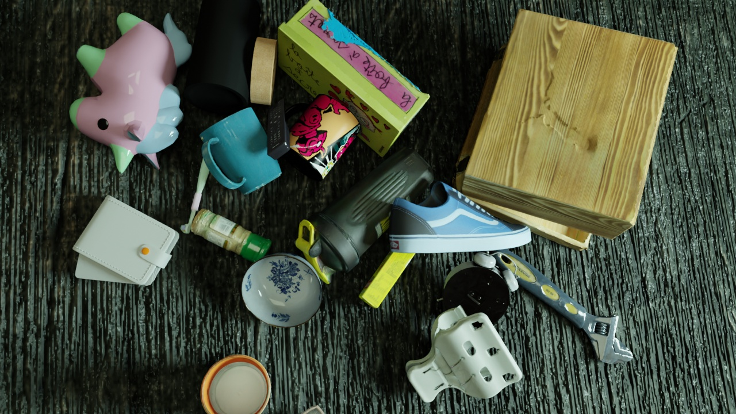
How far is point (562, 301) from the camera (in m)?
0.81
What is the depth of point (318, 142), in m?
0.74
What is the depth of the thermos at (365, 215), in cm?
76.2
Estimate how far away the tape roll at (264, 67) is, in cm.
76.7
